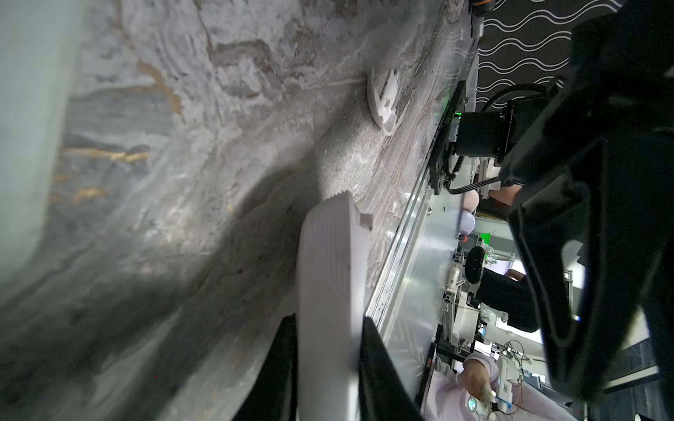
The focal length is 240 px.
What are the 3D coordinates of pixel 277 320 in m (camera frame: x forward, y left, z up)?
(0.115, 0.027, -0.056)

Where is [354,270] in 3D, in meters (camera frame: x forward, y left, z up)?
(0.083, -0.008, -0.024)

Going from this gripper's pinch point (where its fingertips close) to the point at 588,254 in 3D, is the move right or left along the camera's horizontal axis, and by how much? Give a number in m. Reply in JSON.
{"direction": "right", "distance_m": 0.087}

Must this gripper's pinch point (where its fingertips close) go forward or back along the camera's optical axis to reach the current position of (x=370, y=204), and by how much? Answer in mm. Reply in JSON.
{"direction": "forward", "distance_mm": 81}

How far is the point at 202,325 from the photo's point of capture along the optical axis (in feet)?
0.28

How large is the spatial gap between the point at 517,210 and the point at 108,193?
0.17 m

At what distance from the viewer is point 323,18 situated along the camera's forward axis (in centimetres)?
10.7

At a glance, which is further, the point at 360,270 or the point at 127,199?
the point at 360,270

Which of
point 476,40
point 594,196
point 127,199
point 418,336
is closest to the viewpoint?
point 127,199

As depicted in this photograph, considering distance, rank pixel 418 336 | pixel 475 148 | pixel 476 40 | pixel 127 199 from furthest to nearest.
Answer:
pixel 476 40, pixel 418 336, pixel 475 148, pixel 127 199

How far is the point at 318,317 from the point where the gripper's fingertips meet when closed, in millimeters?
24

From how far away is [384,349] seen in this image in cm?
7.5

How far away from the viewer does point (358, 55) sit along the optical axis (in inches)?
5.27

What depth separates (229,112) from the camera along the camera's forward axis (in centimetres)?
7.9

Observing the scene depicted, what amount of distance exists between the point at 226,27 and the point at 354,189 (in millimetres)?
103

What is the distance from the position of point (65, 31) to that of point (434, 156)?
0.32m

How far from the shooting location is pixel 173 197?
0.07m

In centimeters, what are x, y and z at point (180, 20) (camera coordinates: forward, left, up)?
(6.4, 4.1, 4.6)

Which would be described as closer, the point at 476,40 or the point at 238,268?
the point at 238,268

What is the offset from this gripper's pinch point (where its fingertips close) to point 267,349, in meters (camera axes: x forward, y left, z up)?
(0.018, 0.031, -0.017)

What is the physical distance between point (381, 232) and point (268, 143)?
0.448ft

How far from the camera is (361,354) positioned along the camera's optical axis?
77 mm

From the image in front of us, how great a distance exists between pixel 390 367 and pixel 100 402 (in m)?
0.08

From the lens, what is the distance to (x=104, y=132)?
56 millimetres

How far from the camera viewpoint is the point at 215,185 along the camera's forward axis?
79 mm

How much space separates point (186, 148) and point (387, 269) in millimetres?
203
